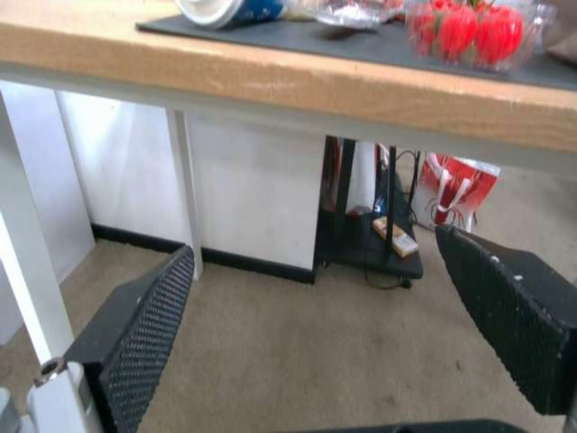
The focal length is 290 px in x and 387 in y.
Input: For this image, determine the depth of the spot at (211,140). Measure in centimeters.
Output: Estimated at 93.2 centimeters.
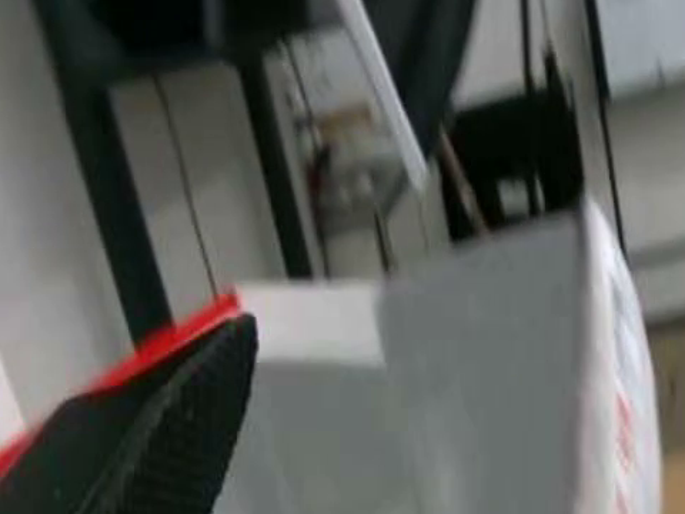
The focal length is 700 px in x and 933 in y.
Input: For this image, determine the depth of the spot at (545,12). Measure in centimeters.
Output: Estimated at 237.6 centimeters.
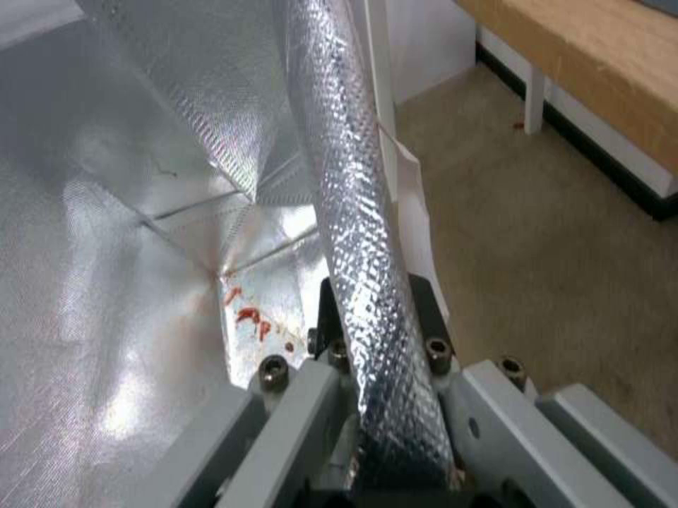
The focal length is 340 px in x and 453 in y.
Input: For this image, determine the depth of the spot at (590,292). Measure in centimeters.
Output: Estimated at 85.1 centimeters.
